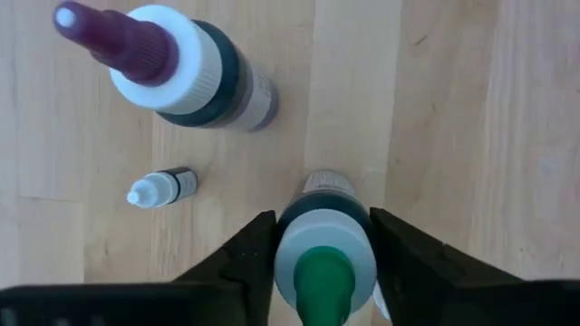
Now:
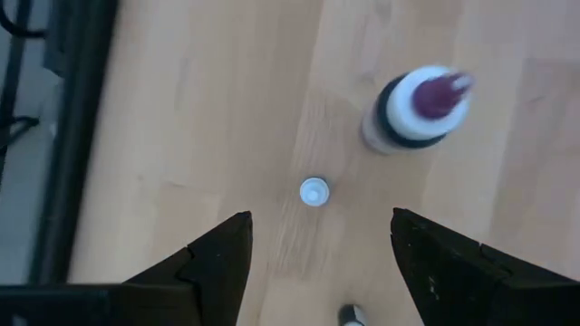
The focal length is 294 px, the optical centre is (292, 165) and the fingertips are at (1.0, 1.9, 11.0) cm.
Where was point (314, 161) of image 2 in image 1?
[177, 152]
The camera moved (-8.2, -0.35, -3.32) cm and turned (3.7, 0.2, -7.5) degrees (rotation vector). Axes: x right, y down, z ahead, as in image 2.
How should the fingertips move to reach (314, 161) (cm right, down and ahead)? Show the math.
In image 1: (177, 152)
Lens distortion: small
Corrected for the turn = (177, 152) rotated by (-3.7, -0.2, 7.5) degrees = (178, 156)
Shift in x = 178 - 314 = -136 px
Pixels from centre = 178 - 292 = -114 px
Depth = (focal length * move right - pixels from centre * move ahead) / shift = (294 * (-8.2) - (-114) * (-3.32)) / (-136) = (-2410.8 - 378.48) / (-136) = -2789.28 / (-136) = 20.5 cm
Right of the camera = (x - centre x) * depth / focal length = (314 - 292) * 20.5 / 294 = 1.5 cm
Down from the camera = (y - centre y) * depth / focal length = (161 - 165) * 20.5 / 294 = -0.3 cm
From the fingertips = (right, down, depth) - fingertips = (1.5, -0.3, 20.5) - (1.0, 1.9, 11.0) = (0.5, -2.2, 9.5) cm
Between the fingers? no
